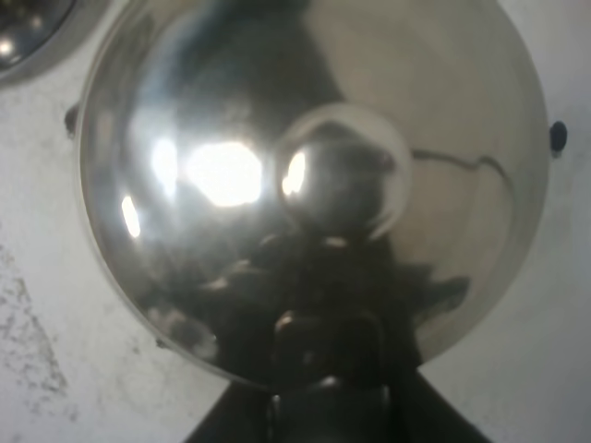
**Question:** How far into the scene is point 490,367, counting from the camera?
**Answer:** 20.1 cm

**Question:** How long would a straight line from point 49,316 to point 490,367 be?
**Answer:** 14.8 cm

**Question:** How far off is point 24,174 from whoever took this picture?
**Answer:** 16.7 cm

